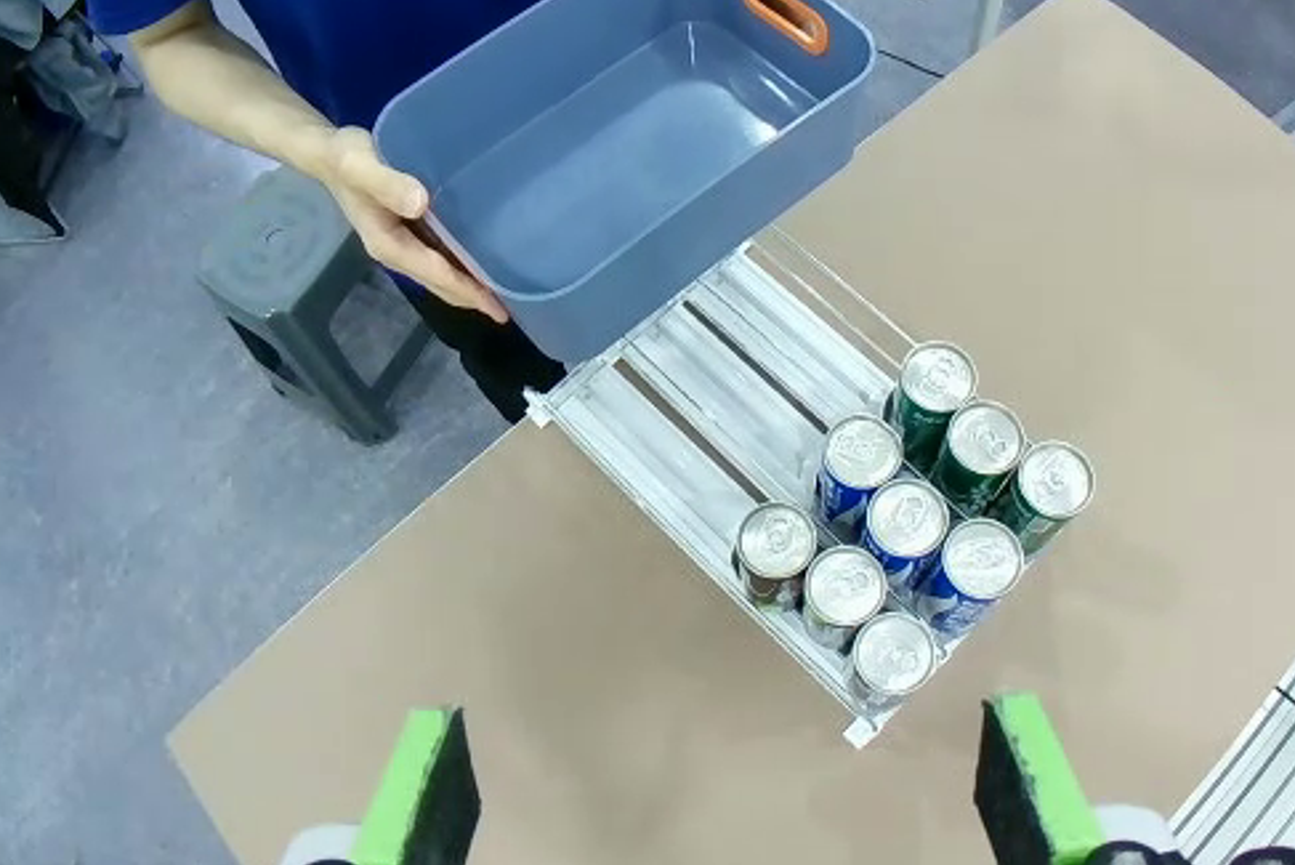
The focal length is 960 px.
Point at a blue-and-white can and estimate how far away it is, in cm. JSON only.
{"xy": [979, 565], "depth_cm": 57.8}
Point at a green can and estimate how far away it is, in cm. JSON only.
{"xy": [940, 373], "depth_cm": 54.4}
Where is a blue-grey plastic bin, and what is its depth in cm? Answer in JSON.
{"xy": [655, 113], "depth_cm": 65.1}
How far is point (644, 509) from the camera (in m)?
0.752
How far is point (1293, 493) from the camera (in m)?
0.723
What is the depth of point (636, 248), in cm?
51.1
